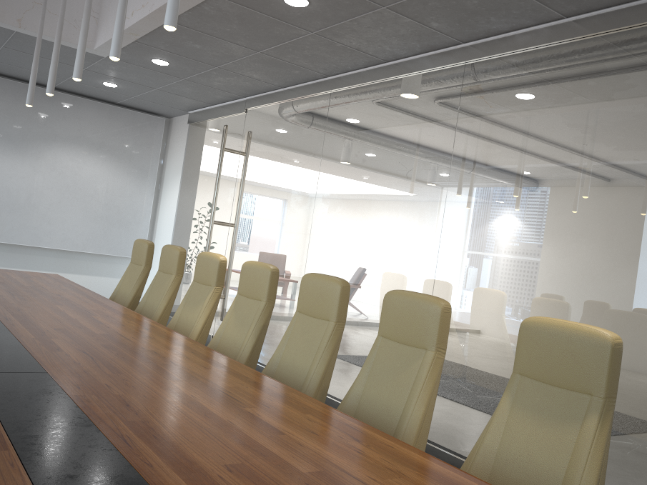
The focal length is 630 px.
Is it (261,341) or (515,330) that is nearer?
(261,341)

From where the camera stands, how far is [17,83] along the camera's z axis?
9.62m

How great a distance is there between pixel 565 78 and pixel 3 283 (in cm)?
476

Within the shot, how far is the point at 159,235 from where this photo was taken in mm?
10933

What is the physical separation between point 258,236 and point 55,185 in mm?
4044

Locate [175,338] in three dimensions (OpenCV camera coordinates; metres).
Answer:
(-0.89, 0.58, 3.79)

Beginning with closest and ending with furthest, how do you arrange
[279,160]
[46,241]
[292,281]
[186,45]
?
[186,45], [292,281], [279,160], [46,241]

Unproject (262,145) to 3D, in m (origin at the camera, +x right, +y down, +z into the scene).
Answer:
(-0.79, -1.27, 8.27)

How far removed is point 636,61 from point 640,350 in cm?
191

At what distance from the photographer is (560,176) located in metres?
4.61

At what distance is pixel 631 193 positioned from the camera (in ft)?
13.6

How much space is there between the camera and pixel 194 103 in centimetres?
962

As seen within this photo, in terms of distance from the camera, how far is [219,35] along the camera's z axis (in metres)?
6.22

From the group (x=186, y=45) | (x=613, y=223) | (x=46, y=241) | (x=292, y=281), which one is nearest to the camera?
(x=613, y=223)

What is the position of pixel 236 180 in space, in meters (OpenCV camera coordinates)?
(-1.19, -0.86, 8.74)

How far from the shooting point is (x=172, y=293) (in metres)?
5.56

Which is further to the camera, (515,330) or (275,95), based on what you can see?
(275,95)

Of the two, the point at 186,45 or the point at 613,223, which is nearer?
the point at 613,223

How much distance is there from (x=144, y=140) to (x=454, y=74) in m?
6.70

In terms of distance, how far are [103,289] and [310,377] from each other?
8.12 meters

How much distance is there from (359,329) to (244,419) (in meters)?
3.97

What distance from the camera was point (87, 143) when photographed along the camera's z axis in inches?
404

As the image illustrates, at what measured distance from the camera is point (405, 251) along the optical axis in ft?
19.1
